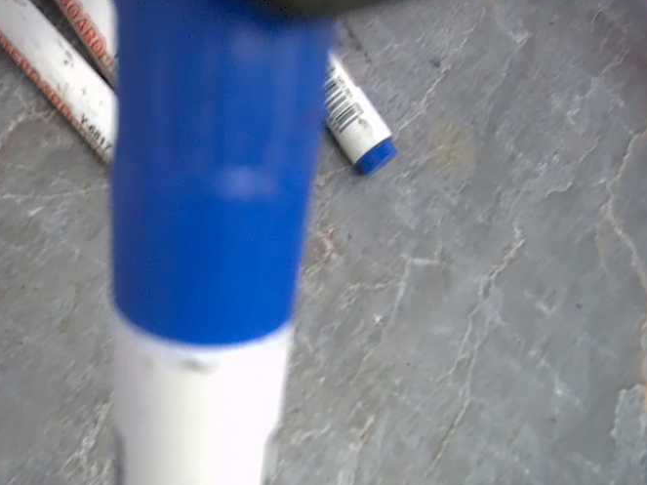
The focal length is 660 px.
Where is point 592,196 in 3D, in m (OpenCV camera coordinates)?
(0.097, -0.014, 0.290)

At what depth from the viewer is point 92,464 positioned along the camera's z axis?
147 millimetres

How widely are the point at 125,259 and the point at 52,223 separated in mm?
138

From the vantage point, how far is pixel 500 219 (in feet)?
0.846

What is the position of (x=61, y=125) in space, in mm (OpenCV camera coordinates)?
(-75, -32, 180)

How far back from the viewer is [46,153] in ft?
0.570

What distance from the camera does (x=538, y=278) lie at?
25.6cm

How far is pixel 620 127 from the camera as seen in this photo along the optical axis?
31.8 centimetres

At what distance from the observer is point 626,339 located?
0.266 metres

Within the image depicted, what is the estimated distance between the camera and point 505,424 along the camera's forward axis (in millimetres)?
221

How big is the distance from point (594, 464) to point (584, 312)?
5.1 cm

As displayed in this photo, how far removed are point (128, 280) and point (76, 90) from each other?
14.7 centimetres

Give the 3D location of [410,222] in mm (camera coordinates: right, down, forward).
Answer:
(25, -5, 235)

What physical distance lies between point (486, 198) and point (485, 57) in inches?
2.46

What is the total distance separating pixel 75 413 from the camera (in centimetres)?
15.0

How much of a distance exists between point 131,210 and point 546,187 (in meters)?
0.255

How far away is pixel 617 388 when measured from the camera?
25.4 cm
